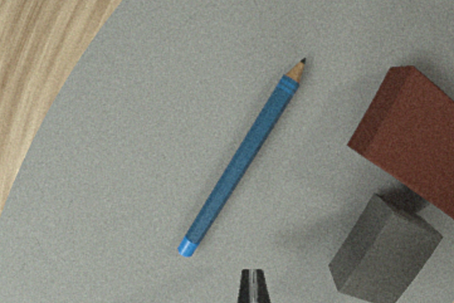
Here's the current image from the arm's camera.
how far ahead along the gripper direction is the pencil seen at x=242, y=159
Approx. 0.021 metres
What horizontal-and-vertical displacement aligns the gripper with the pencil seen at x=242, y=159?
Left by 0.006 metres, up by 0.051 metres
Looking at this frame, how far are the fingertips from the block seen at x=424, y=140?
Approx. 0.102 metres
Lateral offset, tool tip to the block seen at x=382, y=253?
Right by 0.063 metres
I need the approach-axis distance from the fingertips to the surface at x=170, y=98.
Approx. 0.036 metres
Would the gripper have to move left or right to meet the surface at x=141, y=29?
Left
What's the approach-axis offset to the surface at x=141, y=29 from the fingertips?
Approx. 0.043 metres
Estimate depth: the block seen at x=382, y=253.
Approx. 0.125 metres
